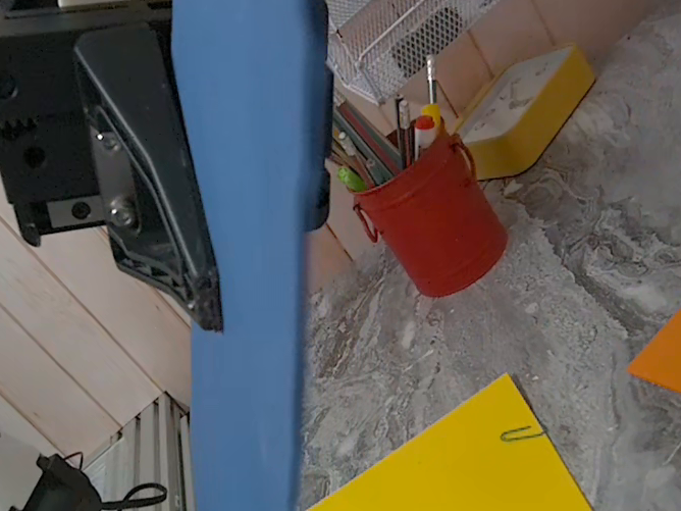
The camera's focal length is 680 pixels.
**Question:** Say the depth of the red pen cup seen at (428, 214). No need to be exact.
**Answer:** From where the picture was taken, the red pen cup seen at (428, 214) is about 57 centimetres away.

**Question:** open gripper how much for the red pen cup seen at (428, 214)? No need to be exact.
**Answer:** The real-world width of the red pen cup seen at (428, 214) is close to 9 centimetres.

